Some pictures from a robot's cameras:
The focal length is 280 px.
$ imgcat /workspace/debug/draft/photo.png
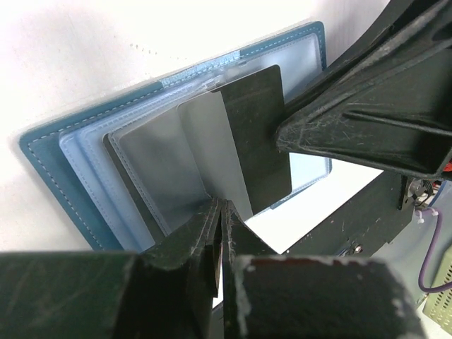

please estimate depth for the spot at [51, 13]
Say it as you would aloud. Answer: four inches
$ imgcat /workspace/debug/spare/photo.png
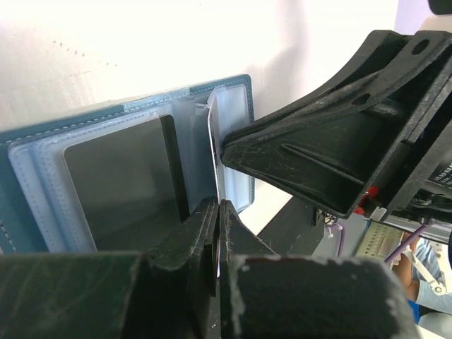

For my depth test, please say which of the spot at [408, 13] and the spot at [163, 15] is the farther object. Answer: the spot at [408, 13]
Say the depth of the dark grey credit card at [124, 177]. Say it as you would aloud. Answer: five inches
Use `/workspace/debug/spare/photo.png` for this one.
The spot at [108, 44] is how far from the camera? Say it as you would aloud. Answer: four inches
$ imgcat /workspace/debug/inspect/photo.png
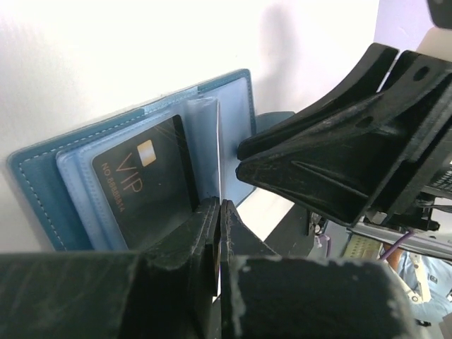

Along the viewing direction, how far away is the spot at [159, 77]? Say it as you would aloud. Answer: six inches
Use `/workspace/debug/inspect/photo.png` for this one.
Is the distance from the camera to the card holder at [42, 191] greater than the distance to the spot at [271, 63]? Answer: no
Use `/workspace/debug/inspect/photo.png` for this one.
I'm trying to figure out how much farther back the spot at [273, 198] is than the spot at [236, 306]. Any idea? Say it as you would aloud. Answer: ten inches
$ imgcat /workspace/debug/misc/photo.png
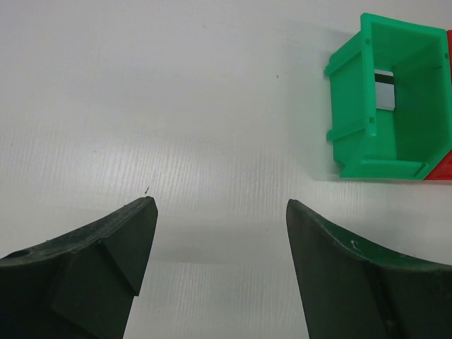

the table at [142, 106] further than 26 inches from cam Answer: no
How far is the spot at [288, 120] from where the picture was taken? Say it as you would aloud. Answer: fourteen inches
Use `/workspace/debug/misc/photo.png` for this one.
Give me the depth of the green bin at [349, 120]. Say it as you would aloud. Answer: twelve inches
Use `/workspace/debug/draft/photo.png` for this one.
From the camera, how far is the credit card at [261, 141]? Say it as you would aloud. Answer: six inches
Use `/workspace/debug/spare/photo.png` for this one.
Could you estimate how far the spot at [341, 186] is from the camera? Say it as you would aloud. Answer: six inches
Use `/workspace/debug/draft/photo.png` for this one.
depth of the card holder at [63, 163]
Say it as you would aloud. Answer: four inches
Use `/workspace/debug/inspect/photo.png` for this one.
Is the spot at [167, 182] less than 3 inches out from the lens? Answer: no
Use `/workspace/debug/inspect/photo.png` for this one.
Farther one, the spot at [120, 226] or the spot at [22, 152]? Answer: the spot at [120, 226]
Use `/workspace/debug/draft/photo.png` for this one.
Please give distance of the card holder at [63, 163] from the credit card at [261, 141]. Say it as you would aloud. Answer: four inches
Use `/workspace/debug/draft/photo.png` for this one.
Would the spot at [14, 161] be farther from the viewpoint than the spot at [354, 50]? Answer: no
